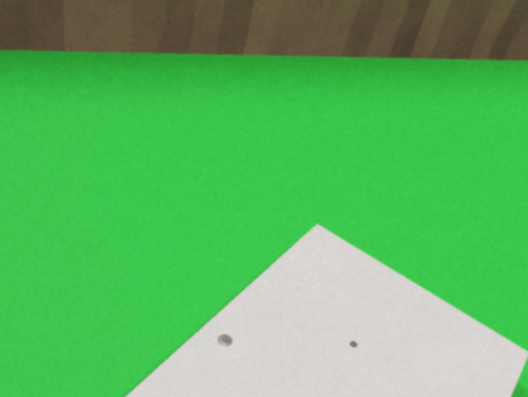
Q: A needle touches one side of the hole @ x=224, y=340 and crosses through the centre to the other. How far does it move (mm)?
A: 9 millimetres
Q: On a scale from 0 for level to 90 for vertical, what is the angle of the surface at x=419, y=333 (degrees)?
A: 0°
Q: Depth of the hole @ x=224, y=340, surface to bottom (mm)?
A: 5 millimetres
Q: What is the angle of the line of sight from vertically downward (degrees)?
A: 52°
